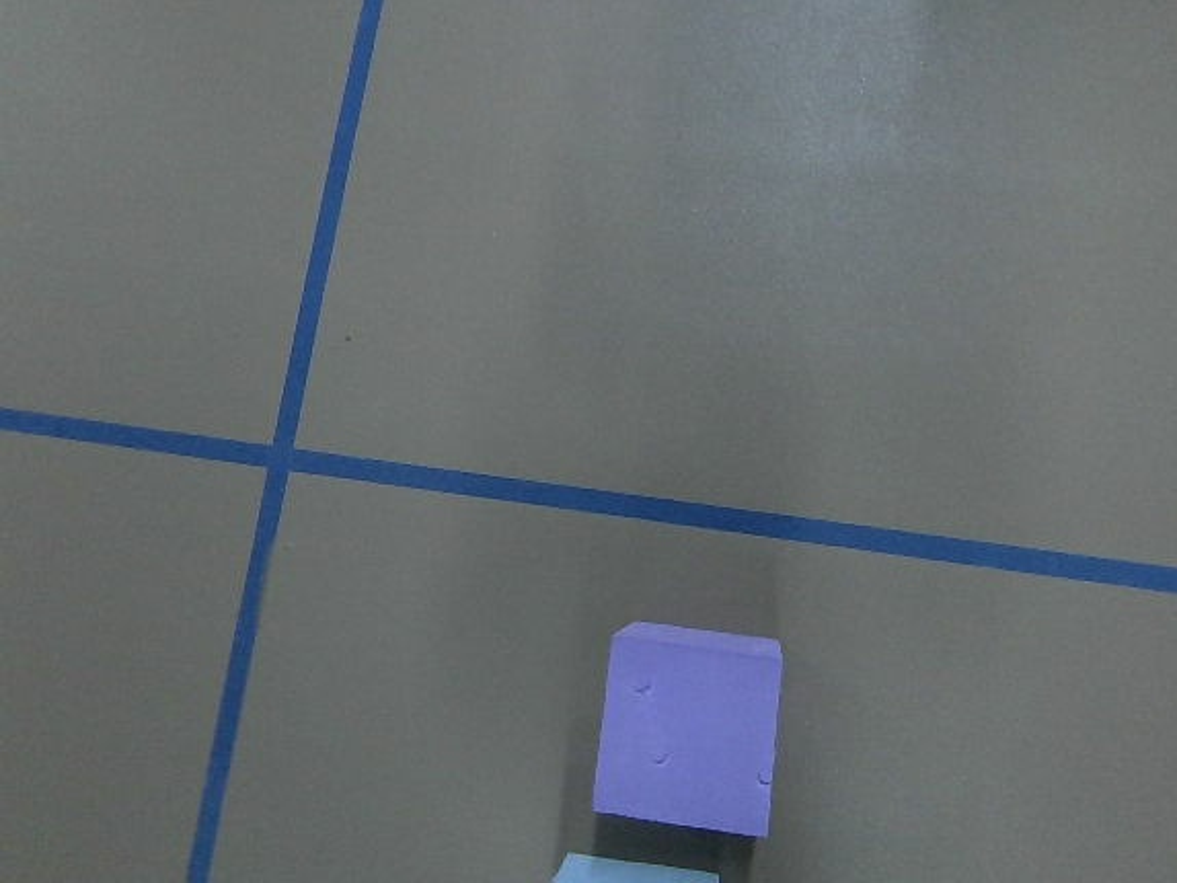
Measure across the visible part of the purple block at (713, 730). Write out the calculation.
Real size ≈ 6.0 cm
Opposite edges: (605, 718), (776, 738)
Size in pixels = √((776 - 605)² + (738 - 718)²) = 172 px
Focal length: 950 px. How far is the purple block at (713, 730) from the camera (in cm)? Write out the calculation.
Distance from the camera = focal length · real size / size in pixels = 950 · 6.0 / 172 = 33.1 cm
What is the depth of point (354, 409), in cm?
42.2
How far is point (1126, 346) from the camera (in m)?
0.393
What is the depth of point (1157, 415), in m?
0.388
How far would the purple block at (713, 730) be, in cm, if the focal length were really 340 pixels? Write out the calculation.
Distance from the camera = focal length · real size / size in pixels = 340 · 6.0 / 172 = 11.9 cm
